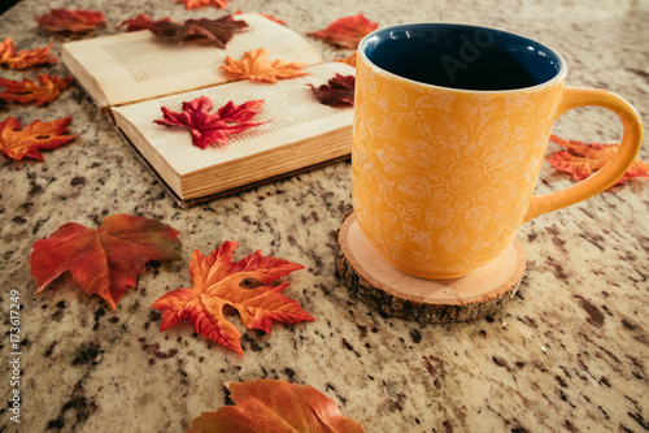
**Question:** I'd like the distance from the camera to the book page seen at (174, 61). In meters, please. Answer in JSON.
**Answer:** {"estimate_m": 0.468}

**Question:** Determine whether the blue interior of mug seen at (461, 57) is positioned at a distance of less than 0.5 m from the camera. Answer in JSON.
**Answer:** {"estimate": true}

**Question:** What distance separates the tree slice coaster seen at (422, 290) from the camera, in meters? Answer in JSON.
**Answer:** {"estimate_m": 0.288}

